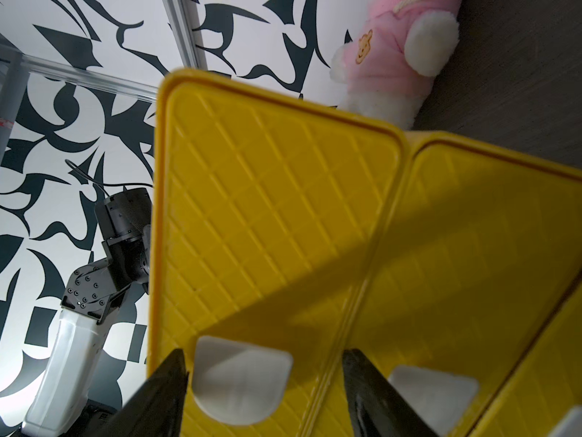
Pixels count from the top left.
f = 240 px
In terms of distance to the camera, between the point at (139, 328) and the point at (336, 162) the larger belongs to the point at (139, 328).
In terms of distance to the camera, between the point at (32, 143) and the plush toy at (393, 98) the larger belongs to the point at (32, 143).
In terms of distance to the camera, between the point at (223, 176) and the small orange bear-face emblem at (365, 46) the larger belongs to the small orange bear-face emblem at (365, 46).
In terms of distance to the camera, between the point at (493, 296) and the point at (106, 380) the larger belongs to the point at (106, 380).
The z-distance from the camera to the point at (505, 200) is 3.3 inches.
As the crow flies, the plush toy at (393, 98) to the small orange bear-face emblem at (365, 46) is 2.9 inches.
The point at (106, 380) and the point at (32, 143) sit about 26.0 inches from each other.
